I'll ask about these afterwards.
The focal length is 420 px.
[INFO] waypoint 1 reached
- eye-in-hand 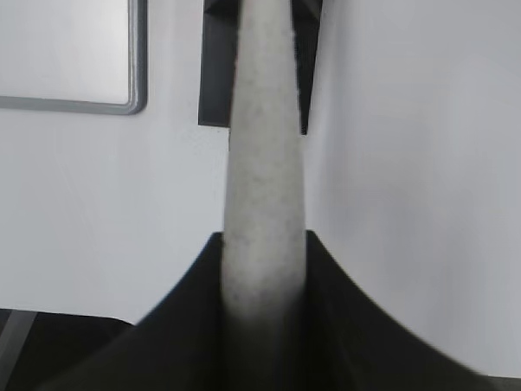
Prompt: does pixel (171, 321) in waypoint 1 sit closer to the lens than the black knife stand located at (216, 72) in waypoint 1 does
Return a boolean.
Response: true

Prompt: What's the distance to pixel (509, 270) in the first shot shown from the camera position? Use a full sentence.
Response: Measured from the camera, pixel (509, 270) in the first shot shown is 339mm away.

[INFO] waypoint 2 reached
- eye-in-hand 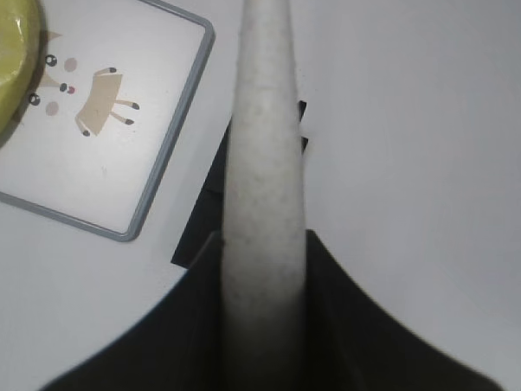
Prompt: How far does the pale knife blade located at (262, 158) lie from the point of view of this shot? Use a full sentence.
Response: The distance from the camera to the pale knife blade located at (262, 158) is 100mm.

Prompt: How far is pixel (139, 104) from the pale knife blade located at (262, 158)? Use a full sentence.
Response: The actual distance between pixel (139, 104) and the pale knife blade located at (262, 158) is close to 322mm.

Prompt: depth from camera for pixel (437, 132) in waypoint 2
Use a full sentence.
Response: The range from the camera to pixel (437, 132) in waypoint 2 is 430mm.

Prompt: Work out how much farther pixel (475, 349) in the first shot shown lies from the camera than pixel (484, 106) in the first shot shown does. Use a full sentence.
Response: The extra depth of pixel (475, 349) in the first shot shown over pixel (484, 106) in the first shot shown is 57mm.

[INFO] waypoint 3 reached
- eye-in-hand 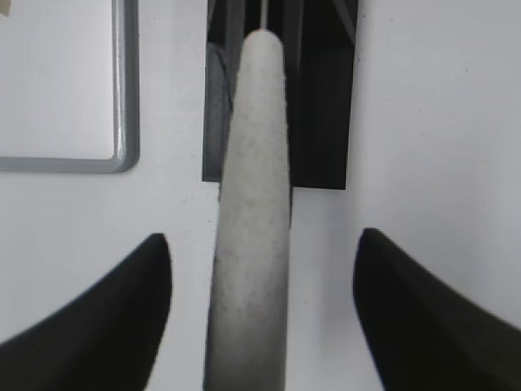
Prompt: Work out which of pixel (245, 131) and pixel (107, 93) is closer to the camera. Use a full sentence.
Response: Of the two, pixel (245, 131) and pixel (107, 93), the one nearest the camera is pixel (245, 131).

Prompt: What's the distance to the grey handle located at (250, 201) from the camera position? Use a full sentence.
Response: The distance between the camera and the grey handle located at (250, 201) comes out to 94mm.

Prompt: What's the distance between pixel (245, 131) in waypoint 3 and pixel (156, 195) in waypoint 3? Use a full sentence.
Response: Measured in 3D, the distance from pixel (245, 131) in waypoint 3 to pixel (156, 195) in waypoint 3 is 153mm.

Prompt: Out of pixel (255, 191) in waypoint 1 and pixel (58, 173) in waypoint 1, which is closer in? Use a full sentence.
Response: Depth-wise, of pixel (255, 191) in waypoint 1 and pixel (58, 173) in waypoint 1, the nearer is pixel (255, 191) in waypoint 1.

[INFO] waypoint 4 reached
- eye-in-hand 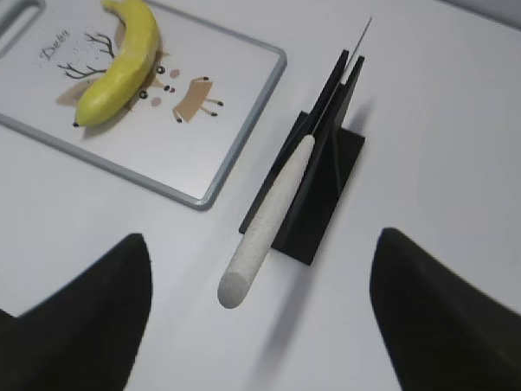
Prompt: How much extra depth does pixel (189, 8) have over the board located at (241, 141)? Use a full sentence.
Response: How much farther pixel (189, 8) is than the board located at (241, 141) from the camera: 76mm.

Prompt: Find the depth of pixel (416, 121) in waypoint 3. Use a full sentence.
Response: Looking through the camera, pixel (416, 121) in waypoint 3 is about 222mm away.

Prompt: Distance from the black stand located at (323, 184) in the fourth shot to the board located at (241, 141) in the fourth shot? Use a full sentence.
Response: The real-world distance between the board located at (241, 141) in the fourth shot and the black stand located at (323, 184) in the fourth shot is approximately 100mm.

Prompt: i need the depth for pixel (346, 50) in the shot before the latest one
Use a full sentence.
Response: As far as I can tell, pixel (346, 50) in the shot before the latest one is 216mm from the camera.

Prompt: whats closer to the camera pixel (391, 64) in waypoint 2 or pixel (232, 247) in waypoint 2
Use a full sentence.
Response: Between pixel (391, 64) in waypoint 2 and pixel (232, 247) in waypoint 2, the one more in the foreground is pixel (232, 247) in waypoint 2.

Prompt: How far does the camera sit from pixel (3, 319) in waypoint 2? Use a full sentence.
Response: The distance from the camera to pixel (3, 319) in waypoint 2 is 385mm.

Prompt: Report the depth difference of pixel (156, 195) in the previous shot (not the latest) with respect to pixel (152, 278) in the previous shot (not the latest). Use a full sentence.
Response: Compared with pixel (152, 278) in the previous shot (not the latest), pixel (156, 195) in the previous shot (not the latest) is farther from the lens by 133mm.

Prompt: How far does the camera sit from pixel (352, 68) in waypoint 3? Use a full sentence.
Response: The estimated depth of pixel (352, 68) in waypoint 3 from the camera is 219mm.

